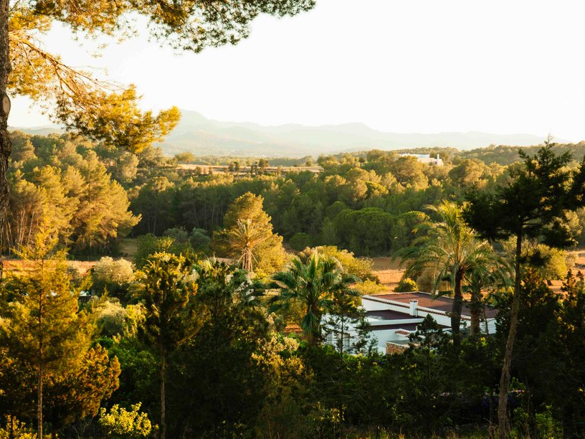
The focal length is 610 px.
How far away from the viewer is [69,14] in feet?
30.9

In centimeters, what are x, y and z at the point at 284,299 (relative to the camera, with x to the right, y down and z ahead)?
(-27, 255, 1968)

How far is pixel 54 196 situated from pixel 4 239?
48.4 m

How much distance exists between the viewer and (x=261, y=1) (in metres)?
8.34

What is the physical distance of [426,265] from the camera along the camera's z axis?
21.5 metres

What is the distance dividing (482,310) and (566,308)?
7.78 ft

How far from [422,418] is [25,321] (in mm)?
8022

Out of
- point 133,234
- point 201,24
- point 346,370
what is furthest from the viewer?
point 133,234

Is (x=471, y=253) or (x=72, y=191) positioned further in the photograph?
(x=72, y=191)

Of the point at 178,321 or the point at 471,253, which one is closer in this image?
the point at 178,321

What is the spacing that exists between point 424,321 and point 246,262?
2604cm

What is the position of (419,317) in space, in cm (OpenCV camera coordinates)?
(542, 416, 2627)

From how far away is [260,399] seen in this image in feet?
43.9

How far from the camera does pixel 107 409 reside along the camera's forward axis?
18.3 metres

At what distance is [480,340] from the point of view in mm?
15941

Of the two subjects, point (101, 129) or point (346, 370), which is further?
point (346, 370)

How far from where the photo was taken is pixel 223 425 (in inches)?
532

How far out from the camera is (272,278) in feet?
64.9

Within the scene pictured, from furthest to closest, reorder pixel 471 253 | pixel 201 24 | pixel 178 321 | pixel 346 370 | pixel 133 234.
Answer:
pixel 133 234 > pixel 471 253 > pixel 346 370 > pixel 178 321 > pixel 201 24

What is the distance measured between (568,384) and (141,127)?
38.1ft

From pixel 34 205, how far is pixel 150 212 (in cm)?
1946

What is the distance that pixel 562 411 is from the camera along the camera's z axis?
49.5 ft

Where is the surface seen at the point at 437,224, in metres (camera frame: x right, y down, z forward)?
(4.89, 0.15, 20.65)
